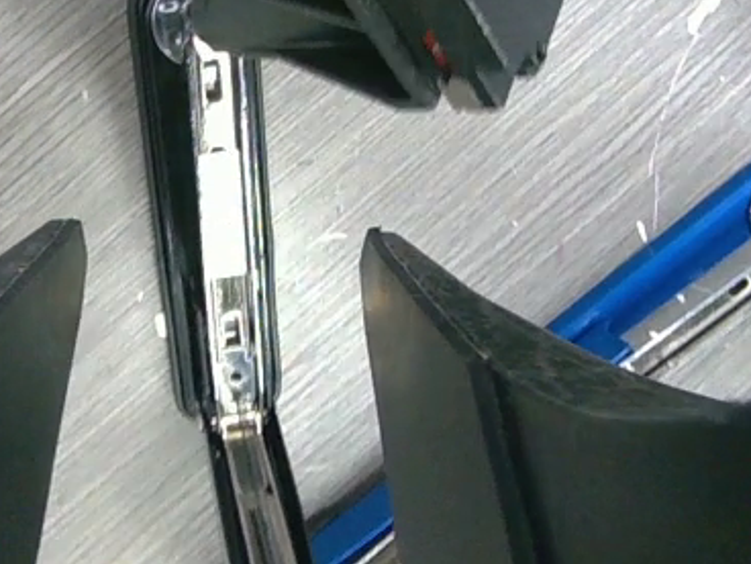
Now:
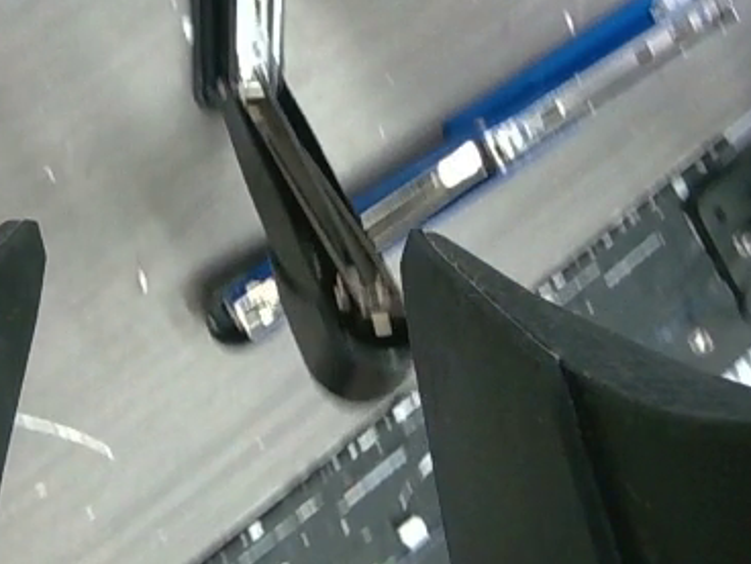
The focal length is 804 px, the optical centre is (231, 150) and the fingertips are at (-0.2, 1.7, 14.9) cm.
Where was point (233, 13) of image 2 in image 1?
[204, 336]
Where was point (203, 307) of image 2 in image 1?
out of view
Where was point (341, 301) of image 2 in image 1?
out of view
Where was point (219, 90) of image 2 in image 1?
[198, 415]
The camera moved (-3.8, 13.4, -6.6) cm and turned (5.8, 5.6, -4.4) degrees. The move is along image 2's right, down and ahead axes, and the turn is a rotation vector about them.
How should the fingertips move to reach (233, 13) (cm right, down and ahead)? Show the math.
Same point in image 1: (204, 336)
Lens distortion: small
Without the rotation = (204, 336) rotated by (-5.8, -5.6, 4.4) degrees = (105, 420)
Disparity in y = 420 − 13 = 407 px
Pixels from centre = 420 − 150 = 270 px
Depth = (focal length × move down − pixels from centre × move ahead) ÷ disparity = (804 × 13.4 − 270 × (-6.6)) ÷ 407 = (10773.6 − (-1782)) ÷ 407 = 12555.6 ÷ 407 = 30.8 cm
Right of the camera = (x − centre x) × depth ÷ focal length = (233 − 231) × 30.8 ÷ 804 = 0.1 cm
Down from the camera = (y − centre y) × depth ÷ focal length = (13 − 150) × 30.8 ÷ 804 = -5.2 cm
Offset = (right, down, depth) − fingertips = (0.1, -5.2, 30.8) − (-0.2, 1.7, 14.9) = (0.3, -6.9, 15.9) cm
Is that point where the fingertips would close? no
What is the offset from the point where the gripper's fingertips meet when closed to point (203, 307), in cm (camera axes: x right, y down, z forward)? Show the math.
Same point in image 1: out of view, so can't triangulate
Estimated depth ≈ 33.8 cm
Right of the camera = (x − centre x) × depth ÷ focal length = (203 − 231) × 33.8 ÷ 804 = -1.2 cm
Down from the camera = (y − centre y) × depth ÷ focal length = (307 − 150) × 33.8 ÷ 804 = 6.6 cm
Offset = (right, down, depth) − fingertips = (-1.2, 6.6, 33.8) − (-0.2, 1.7, 14.9) = (-1.0, 4.9, 18.9) cm
Is that point where the fingertips would close? no
